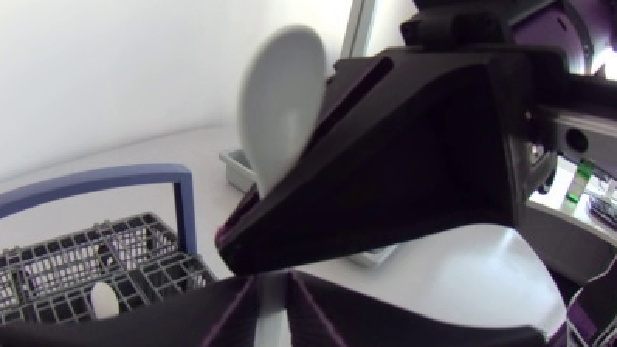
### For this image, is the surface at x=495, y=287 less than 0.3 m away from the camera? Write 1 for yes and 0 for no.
0

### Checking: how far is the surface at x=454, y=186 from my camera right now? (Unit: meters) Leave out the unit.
0.095

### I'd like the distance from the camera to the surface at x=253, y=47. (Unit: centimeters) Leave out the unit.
96.3

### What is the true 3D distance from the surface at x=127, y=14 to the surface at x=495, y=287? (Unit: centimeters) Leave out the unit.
89.5

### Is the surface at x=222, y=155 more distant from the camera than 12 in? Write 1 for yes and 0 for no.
1

